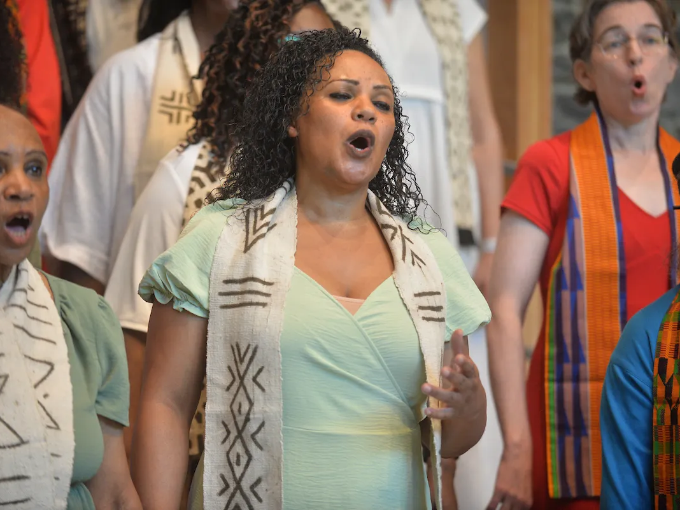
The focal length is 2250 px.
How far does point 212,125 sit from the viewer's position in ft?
18.1

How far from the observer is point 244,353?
3917 millimetres

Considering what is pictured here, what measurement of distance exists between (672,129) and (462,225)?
3.38 metres

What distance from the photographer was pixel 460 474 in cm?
664

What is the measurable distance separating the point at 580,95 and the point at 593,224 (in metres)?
0.68

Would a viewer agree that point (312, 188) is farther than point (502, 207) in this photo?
No

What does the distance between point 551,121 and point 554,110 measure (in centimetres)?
7

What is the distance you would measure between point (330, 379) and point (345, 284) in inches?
9.0

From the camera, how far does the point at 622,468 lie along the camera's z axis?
4339 mm

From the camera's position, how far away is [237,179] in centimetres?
437

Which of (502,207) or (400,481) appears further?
(502,207)

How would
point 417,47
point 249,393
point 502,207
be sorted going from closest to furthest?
1. point 249,393
2. point 502,207
3. point 417,47

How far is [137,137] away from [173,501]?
2048 mm

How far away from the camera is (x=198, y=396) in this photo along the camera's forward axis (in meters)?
4.11

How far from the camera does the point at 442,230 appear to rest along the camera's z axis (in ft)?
15.6

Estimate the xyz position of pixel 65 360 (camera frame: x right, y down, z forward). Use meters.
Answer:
(-0.53, 0.20, 4.33)

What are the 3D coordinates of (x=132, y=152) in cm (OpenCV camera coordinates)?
(-54, -27, 586)

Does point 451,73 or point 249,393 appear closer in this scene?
point 249,393

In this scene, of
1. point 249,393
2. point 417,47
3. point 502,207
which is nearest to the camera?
point 249,393

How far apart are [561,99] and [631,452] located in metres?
5.50

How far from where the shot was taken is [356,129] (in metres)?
4.09

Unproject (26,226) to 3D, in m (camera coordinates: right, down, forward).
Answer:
(-0.60, -0.05, 4.31)

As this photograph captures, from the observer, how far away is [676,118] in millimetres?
10094
